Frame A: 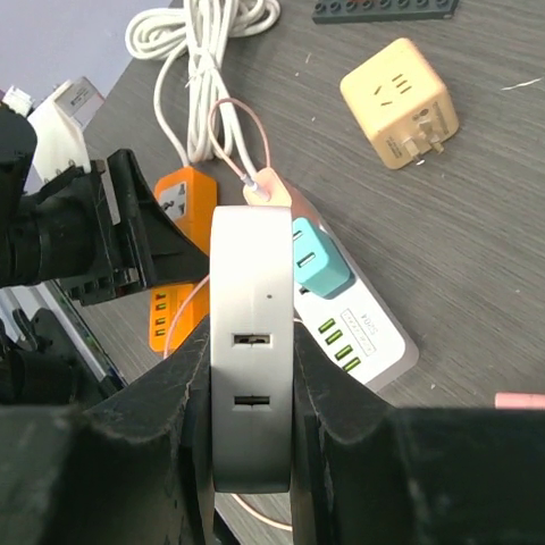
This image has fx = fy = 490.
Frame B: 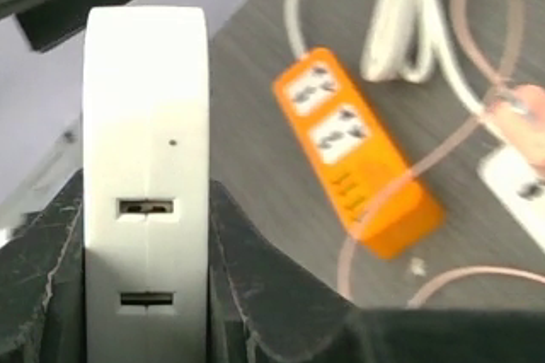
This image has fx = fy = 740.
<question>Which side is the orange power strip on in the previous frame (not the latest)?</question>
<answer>left</answer>
